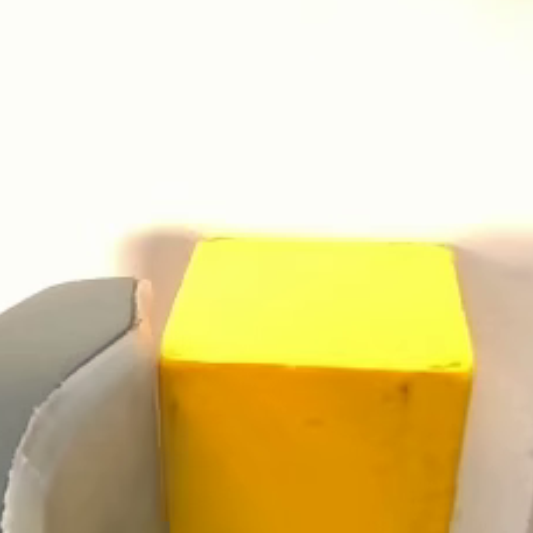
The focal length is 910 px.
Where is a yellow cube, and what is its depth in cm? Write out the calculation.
Position in the image: (315, 354)
Endpoints: (162, 409), (464, 426)
Apparent size = sqrt((464 - 162)^2 + (426 - 409)^2) = 302 px
True size ≈ 3.7 cm
Depth = focal length * true size / apparent size = 910 * 3.7 / 302 = 11.1 cm
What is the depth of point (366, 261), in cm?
13.7
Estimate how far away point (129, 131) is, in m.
0.14
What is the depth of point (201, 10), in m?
0.13
